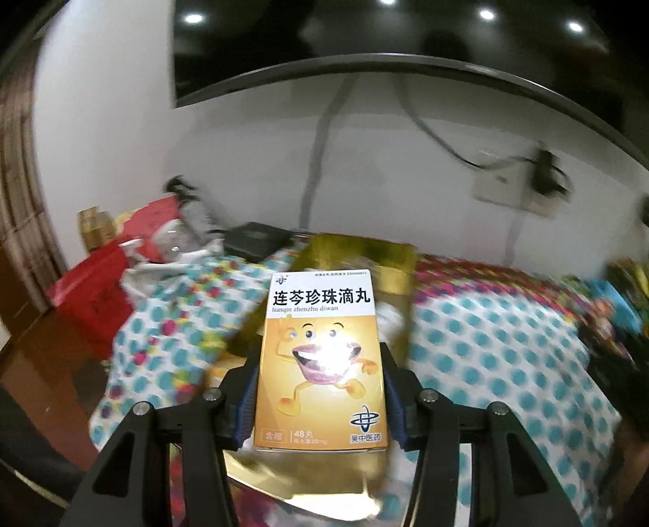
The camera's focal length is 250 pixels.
<question>Checking: how far is pixel (310, 444) from my camera right now? [centimeters]</question>
<answer>About 7.6 cm.</answer>
<question>Work out how far the open gold-lined storage box is from the camera's viewpoint. [centimeters]</question>
<answer>I'd estimate 37.7 cm.</answer>
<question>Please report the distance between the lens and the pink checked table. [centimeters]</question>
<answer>I don't see any pink checked table in this image.</answer>
<question>What depth does the camera see pixel (312, 360) at? [centimeters]</question>
<answer>Somewhere near 10.1 cm.</answer>
<question>At which pixel can you see the orange medicine box, and how far away, in centimeters?</question>
<answer>(321, 365), 9.9 cm</answer>
